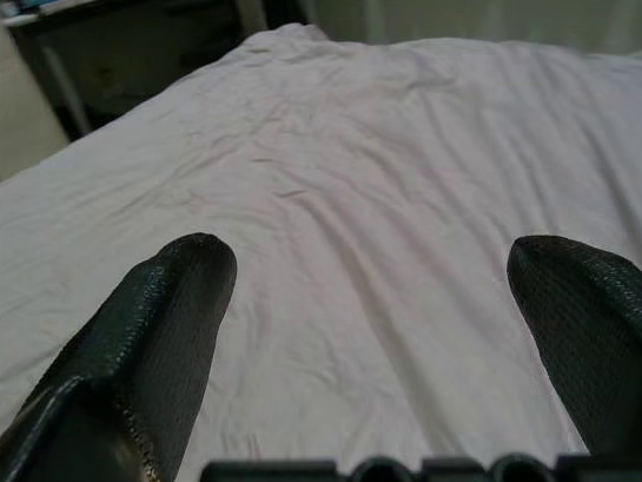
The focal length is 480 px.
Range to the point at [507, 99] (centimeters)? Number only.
77.7
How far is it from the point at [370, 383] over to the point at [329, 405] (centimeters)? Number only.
3.8
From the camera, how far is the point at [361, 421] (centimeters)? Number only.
36.9
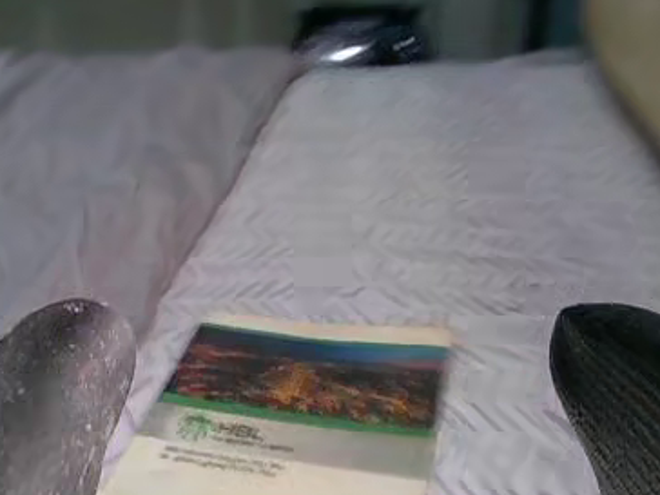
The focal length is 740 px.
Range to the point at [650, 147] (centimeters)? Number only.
84.5
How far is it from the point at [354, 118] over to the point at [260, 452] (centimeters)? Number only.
58.2
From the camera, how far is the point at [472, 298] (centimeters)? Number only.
61.9
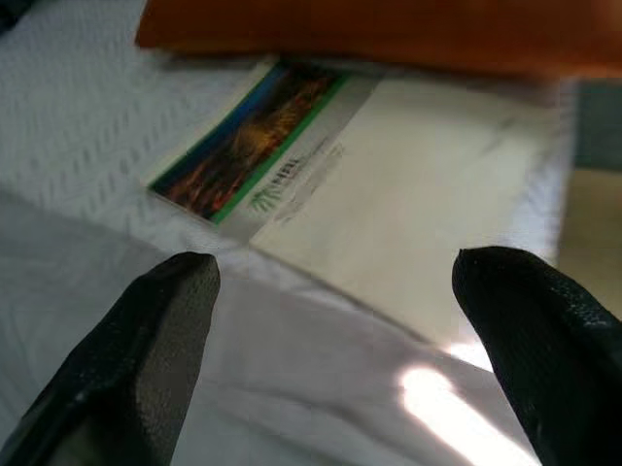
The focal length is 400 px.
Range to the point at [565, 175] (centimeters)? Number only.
29.6
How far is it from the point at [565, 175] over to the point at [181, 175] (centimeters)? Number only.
31.3
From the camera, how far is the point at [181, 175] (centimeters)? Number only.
34.9
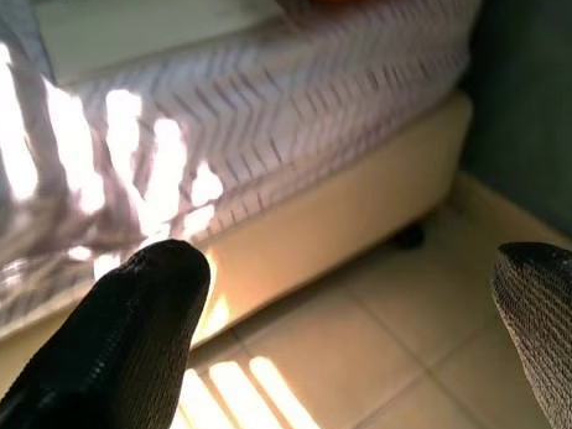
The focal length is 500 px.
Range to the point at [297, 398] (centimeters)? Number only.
72.5
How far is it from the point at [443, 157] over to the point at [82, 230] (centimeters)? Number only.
56.1
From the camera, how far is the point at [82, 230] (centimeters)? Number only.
37.4
